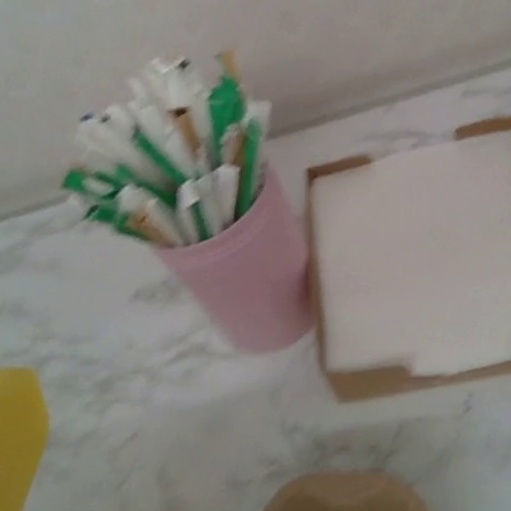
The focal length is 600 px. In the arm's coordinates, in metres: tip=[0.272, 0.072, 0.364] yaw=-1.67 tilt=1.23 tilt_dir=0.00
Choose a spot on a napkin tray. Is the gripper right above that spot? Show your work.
Napkin tray: pixel (451, 259)
Where the gripper would land: below the image
Gap right in the image ≈ 0.007 m
Gap up in the image ≈ 0.234 m
Image right, in the arm's axes = (cos(yaw), sin(yaw)) = (cos(-1.67), sin(-1.67)) = (-0.099, -0.995)
Image up, in the arm's axes = (-sin(yaw), cos(yaw)) = (0.995, -0.099)
Move = gap right × image right + gap up × image up = 0.007 × (-0.099, -0.995) + 0.234 × (0.995, -0.099) = (0.232, -0.030) m
New position = tip + move = (0.272, 0.072) + (0.232, -0.030) = (0.504, 0.042) m
Length of the move = √(0.232² + (-0.030)²) = 0.234 m
Lined up (within 0.02 m)? 0.234 ≥ 0.02, so no
